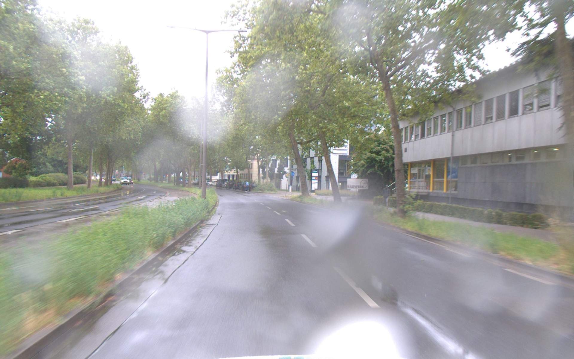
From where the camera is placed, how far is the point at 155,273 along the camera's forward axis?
398 inches

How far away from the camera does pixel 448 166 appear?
40500 millimetres

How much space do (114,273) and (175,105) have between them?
218ft

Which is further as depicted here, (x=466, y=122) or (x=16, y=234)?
(x=466, y=122)

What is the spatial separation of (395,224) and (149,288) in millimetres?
11526

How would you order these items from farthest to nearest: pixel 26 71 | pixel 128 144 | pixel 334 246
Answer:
1. pixel 128 144
2. pixel 26 71
3. pixel 334 246

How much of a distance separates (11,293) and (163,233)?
17.8ft

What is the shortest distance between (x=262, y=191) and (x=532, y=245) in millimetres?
65978

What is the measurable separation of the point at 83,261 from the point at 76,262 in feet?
0.39

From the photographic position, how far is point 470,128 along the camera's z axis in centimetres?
3496

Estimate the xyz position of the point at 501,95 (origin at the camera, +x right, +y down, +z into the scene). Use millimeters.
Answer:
(13436, -4933, 30974)

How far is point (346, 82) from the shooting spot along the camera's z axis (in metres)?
36.2

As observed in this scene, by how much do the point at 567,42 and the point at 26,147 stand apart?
224 feet

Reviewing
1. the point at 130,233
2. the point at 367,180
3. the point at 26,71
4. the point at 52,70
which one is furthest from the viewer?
the point at 367,180

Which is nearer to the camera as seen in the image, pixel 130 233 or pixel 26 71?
pixel 130 233

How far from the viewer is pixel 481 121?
1316 inches

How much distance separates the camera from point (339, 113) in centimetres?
3210

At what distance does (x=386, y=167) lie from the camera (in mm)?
56558

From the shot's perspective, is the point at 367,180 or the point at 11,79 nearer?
the point at 11,79

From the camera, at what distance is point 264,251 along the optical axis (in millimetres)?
11354

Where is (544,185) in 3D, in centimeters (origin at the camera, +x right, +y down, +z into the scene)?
(1409, 44, 2687)

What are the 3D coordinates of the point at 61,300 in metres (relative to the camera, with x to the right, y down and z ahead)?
(-2.49, 1.27, 5.21)

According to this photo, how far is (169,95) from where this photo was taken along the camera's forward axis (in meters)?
73.4
